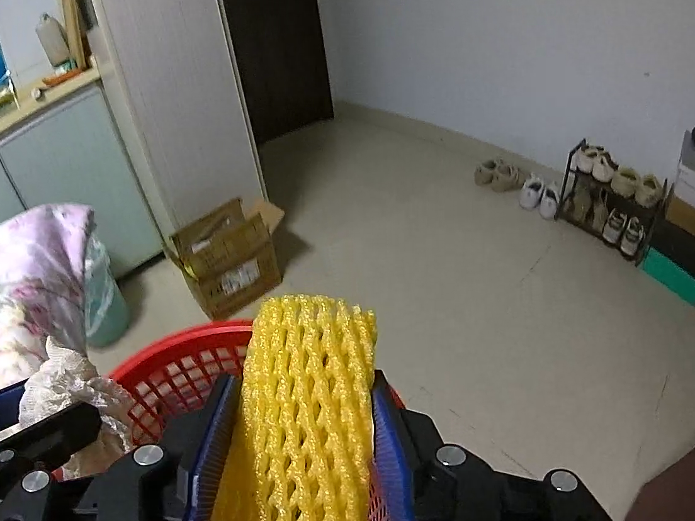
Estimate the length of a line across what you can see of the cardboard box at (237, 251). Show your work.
Physical span: about 29.6 cm
Opposite edges: (186, 283), (275, 229)
Apparent span = sqrt((275 - 186)^2 + (283 - 229)^2) = 104 px
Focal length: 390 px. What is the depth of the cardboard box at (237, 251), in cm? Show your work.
Distance = focal length * physical span / apparent span = 390 * 29.6 / 104 = 111.0 cm
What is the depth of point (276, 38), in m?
1.781
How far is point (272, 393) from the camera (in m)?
0.104
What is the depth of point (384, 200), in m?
1.493
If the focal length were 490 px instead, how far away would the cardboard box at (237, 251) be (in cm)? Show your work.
Distance = focal length * physical span / apparent span = 490 * 29.6 / 104 = 139.5 cm
